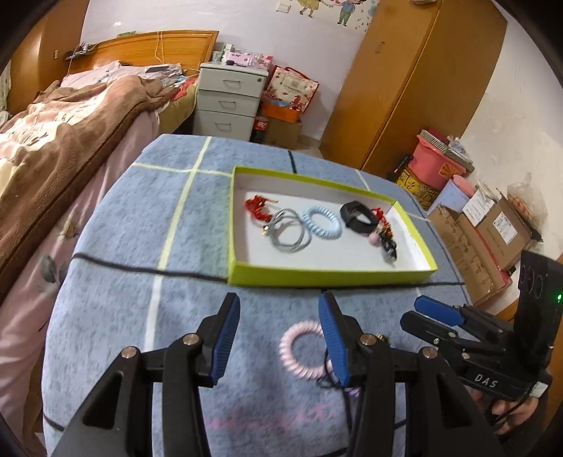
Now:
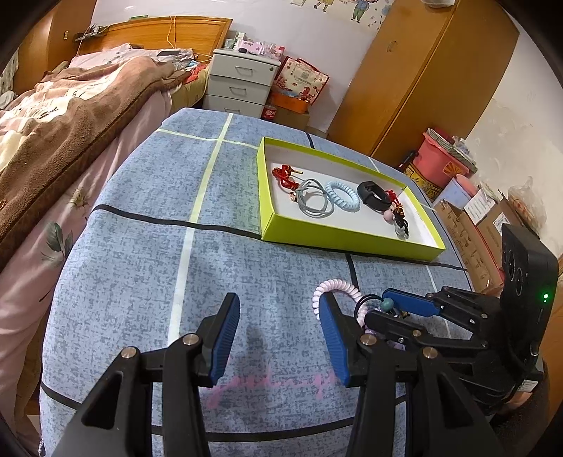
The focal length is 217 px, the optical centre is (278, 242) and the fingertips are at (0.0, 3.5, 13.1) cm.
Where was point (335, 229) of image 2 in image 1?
[306, 270]
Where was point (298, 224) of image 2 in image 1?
[264, 268]
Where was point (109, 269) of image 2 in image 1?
[88, 318]
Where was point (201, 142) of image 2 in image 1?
[175, 175]
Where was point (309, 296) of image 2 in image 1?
[277, 341]
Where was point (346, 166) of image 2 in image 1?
[328, 187]
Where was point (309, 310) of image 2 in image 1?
[276, 355]
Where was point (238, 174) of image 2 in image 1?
[209, 210]
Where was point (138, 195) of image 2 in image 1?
[111, 241]
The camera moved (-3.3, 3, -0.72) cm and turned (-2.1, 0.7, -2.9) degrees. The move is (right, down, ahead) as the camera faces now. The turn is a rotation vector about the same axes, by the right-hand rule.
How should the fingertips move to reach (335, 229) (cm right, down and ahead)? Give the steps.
Same point in image 1: (306, 270)
Lens distortion: small
Corrected for the turn = (306, 270) rotated by (2.1, -0.7, 2.9) degrees = (302, 263)
Parallax in y = 263 - 229 = 34 px
Pixels from centre = 263 - 242 = 21 px
Depth = (focal length * move down - pixels from centre * move ahead) / parallax = (217 * 3 - 21 * (-0.72)) / 34 = (651 - (-15.12)) / 34 = 666.12 / 34 = 19.6 cm
Right of the camera ~ 5.3 cm
Down from the camera ~ -1.2 cm
Offset = (right, down, depth) - fingertips = (5.3, -1.2, 19.6) - (0.0, 3.5, 13.1) = (5.3, -4.7, 6.5) cm
Would the fingertips close on that exact spot? no
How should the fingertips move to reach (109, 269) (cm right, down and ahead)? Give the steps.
Same point in image 1: (88, 318)
Lens distortion: too large to triangulate
Depth ~ 12.4 cm
Right of the camera ~ -12.5 cm
Down from the camera ~ 2.0 cm
Offset = (right, down, depth) - fingertips = (-12.5, 2.0, 12.4) - (0.0, 3.5, 13.1) = (-12.5, -1.5, -0.7) cm
Would the fingertips close on that exact spot? no
